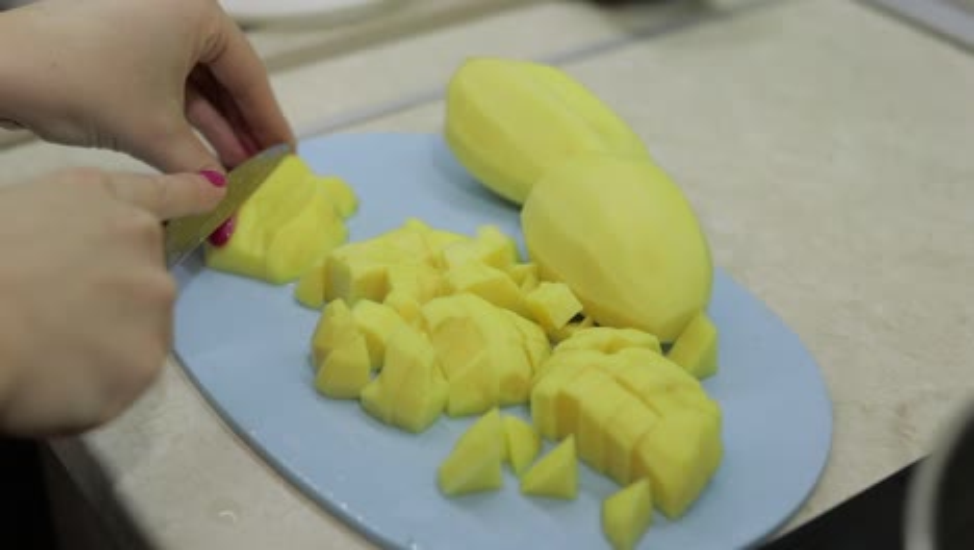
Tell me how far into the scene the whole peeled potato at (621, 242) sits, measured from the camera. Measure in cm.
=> 78.2
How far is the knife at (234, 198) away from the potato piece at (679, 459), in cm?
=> 25.1
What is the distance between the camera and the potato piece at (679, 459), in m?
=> 0.707
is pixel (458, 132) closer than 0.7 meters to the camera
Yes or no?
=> no
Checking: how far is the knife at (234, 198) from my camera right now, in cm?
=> 83.1
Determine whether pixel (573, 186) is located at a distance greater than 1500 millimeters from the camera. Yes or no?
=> no
